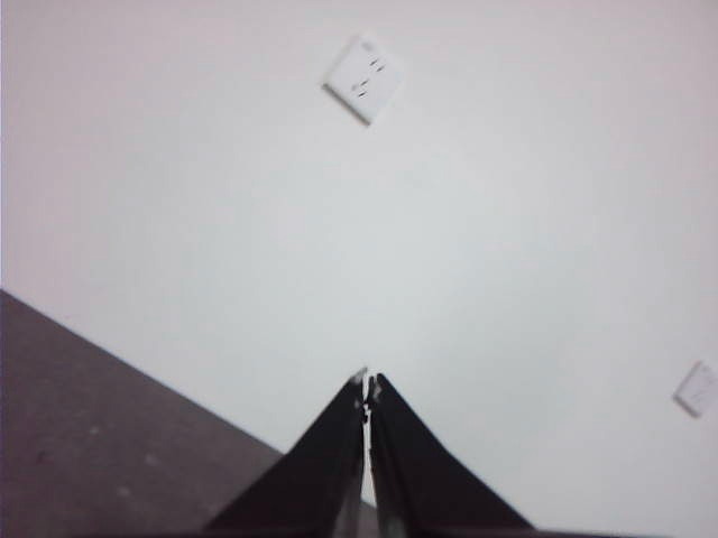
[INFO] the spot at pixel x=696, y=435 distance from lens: 1034 mm
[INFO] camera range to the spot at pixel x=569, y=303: 914 mm
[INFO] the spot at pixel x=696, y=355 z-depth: 1012 mm
